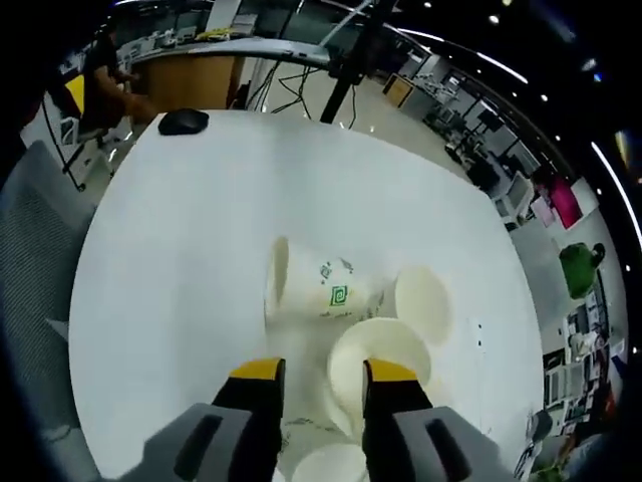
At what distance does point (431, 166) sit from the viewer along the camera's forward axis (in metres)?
0.549

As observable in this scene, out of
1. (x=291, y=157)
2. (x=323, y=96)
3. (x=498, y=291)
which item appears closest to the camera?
(x=291, y=157)

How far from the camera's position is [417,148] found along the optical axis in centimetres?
241.4

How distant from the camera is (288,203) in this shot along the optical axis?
26.4 centimetres

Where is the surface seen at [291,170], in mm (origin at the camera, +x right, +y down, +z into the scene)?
(-46, -131, 296)

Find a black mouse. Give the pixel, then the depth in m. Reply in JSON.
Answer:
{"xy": [184, 121], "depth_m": 0.243}

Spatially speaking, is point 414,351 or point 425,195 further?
point 425,195

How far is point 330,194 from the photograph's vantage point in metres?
0.300

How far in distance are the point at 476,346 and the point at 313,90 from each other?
124.32 inches

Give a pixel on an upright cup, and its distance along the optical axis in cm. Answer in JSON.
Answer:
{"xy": [386, 353], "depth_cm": 13.5}

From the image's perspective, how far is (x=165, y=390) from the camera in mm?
120

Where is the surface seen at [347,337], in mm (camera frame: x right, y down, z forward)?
(17, 52, 129)

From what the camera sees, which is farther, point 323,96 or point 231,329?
point 323,96

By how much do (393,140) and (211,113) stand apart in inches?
98.02

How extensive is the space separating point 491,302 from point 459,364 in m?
0.210

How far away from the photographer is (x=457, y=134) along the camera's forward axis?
3237 mm

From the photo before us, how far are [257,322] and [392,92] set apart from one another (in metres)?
4.824

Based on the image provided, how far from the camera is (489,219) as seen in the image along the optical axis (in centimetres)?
59.1

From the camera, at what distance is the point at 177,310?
0.520ft
